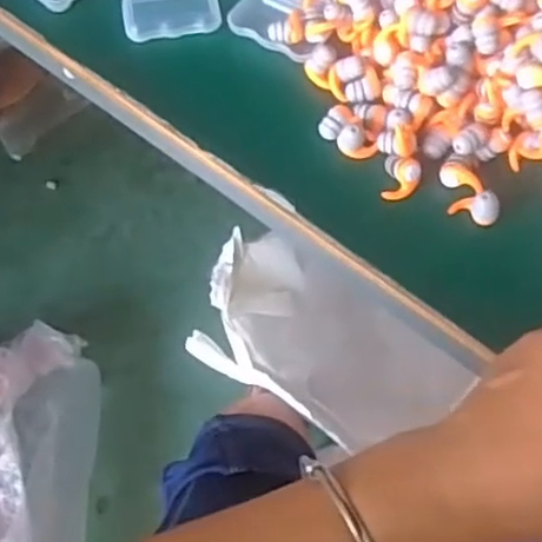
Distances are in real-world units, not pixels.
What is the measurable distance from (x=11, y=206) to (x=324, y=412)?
0.755 meters

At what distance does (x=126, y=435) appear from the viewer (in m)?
1.031

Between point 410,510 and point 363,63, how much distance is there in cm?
24.0

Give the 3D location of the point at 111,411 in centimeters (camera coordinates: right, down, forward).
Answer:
(-21.4, 18.8, 103.9)

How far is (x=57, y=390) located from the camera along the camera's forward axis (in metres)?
1.033

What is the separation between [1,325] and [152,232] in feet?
0.872

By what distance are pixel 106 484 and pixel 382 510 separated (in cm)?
79.1

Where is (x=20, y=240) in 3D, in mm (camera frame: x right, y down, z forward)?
(-392, -47, 1195)

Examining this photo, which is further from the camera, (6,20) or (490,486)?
(6,20)

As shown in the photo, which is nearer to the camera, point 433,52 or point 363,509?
point 363,509

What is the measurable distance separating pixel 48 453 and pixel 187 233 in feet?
1.276

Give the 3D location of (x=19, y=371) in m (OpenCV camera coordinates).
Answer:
(-0.336, 0.134, 1.030)

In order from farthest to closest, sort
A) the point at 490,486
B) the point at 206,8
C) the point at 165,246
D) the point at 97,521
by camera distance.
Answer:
the point at 165,246 → the point at 97,521 → the point at 206,8 → the point at 490,486

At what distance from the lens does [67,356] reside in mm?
1029

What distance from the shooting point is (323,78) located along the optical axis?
417mm

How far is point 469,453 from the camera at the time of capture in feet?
0.928

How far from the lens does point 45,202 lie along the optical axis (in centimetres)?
121.4

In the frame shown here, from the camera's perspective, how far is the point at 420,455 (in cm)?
28.8

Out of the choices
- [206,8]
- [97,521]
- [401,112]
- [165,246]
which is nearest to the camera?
[401,112]

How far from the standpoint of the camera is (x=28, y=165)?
48.21 inches

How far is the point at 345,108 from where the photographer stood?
0.404 metres

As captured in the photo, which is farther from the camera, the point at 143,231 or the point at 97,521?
the point at 143,231

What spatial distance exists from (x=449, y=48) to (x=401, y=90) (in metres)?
0.033
